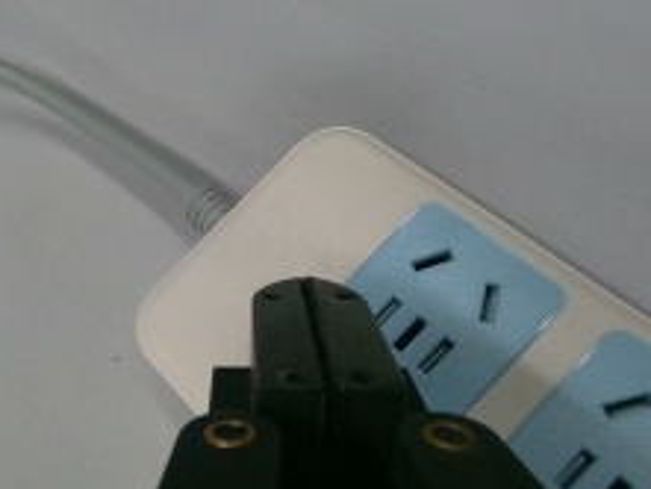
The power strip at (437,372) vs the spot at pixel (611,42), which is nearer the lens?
The power strip at (437,372)

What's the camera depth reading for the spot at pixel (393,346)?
0.125 metres

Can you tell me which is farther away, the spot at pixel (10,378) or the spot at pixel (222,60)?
The spot at pixel (222,60)

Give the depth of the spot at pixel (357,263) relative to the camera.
0.134 metres

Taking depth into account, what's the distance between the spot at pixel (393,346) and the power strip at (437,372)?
0.010 metres

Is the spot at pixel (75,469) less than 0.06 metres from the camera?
No

